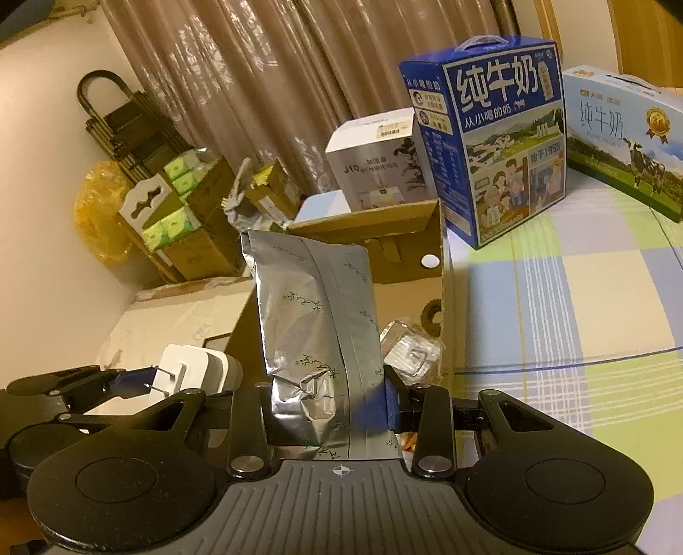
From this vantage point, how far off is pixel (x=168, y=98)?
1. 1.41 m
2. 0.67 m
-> 1.
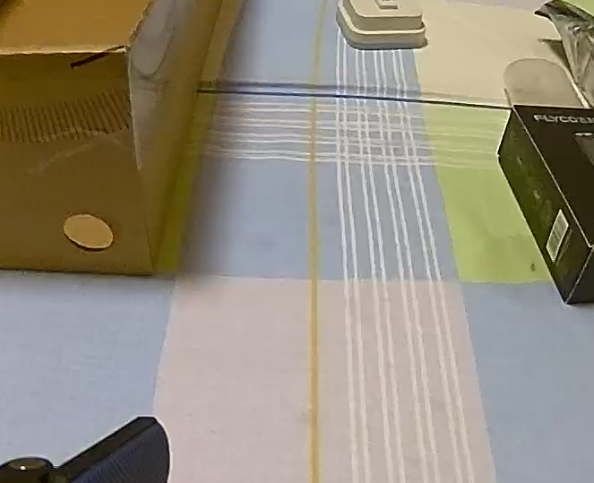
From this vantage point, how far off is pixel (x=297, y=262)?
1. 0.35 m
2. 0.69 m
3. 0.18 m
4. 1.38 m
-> 1.
